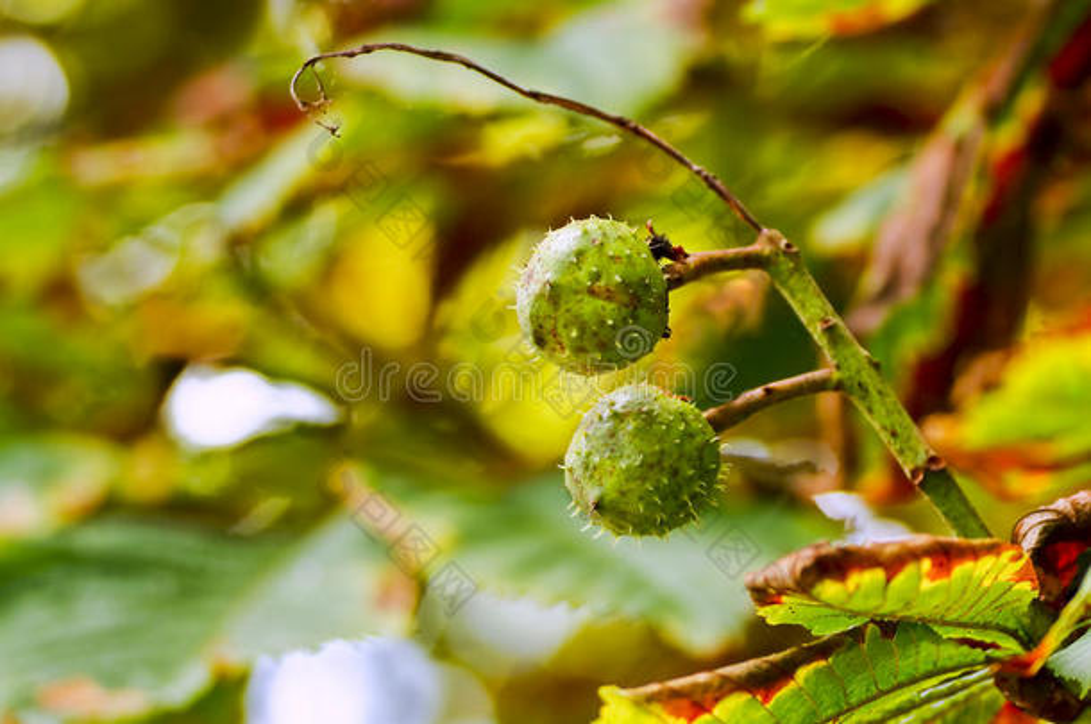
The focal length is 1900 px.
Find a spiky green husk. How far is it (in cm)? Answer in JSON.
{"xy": [642, 462], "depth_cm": 51.7}
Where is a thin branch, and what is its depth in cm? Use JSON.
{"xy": [533, 97], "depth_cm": 52.5}
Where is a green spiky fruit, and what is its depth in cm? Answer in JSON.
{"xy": [592, 297], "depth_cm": 50.6}
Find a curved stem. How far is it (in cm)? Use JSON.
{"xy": [784, 279], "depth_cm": 50.4}
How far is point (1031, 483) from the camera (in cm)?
70.6
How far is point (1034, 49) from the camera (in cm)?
78.5
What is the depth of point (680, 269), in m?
0.508
